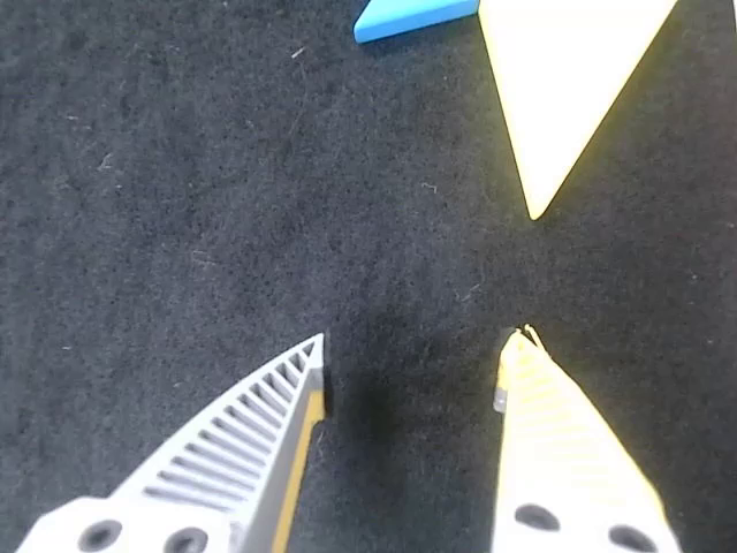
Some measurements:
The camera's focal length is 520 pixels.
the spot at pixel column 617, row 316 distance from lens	0.132 meters
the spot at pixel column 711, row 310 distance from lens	0.130 meters
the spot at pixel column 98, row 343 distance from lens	0.143 meters
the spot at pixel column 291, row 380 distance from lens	0.111 meters
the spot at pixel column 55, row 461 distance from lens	0.140 meters
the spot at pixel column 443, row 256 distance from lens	0.137 meters
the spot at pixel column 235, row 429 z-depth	0.094 meters
